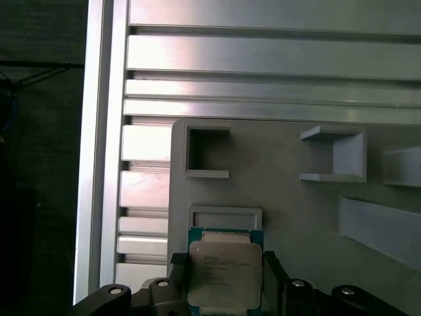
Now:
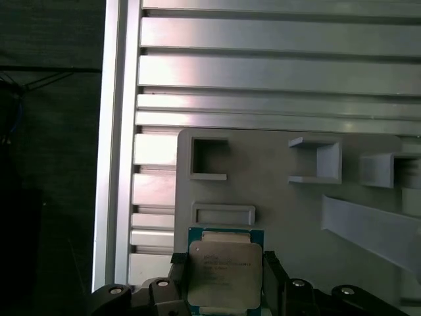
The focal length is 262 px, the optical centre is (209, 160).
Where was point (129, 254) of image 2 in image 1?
[116, 264]
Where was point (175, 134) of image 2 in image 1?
[169, 126]
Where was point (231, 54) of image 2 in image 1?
[234, 34]
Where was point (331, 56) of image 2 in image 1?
[348, 36]
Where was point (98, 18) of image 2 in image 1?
hidden
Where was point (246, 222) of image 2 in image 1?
[251, 226]
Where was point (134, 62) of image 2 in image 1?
[122, 42]
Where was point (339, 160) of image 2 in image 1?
[362, 154]
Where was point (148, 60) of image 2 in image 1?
[139, 40]
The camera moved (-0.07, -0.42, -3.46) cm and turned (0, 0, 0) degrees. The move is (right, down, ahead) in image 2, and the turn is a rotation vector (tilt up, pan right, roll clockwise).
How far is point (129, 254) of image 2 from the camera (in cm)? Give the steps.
Match in image 1: (116, 264)
Lens distortion: small
With the camera's turn undone = (116, 264) rotated by (0, 0, 0) degrees = (116, 264)
Parallax in x = 116 - 129 = -13 px
Pixels from centre = 116 - 209 = -93 px
Depth = (focal length * move right - pixels from centre * move ahead) / parallax = (262 * (-0.07) - (-93) * (-3.46)) / (-13) = (-18.34 - 321.78) / (-13) = -340.12 / (-13) = 26.2 cm
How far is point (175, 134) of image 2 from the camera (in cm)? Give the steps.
Match in image 1: (169, 126)
Lens distortion: small
With the camera's turn undone = (169, 126) rotated by (0, 0, 0) degrees = (169, 126)
Parallax in y = 126 - 134 = -8 px, too small to triangulate
Depth by eye ~ 26.3 cm
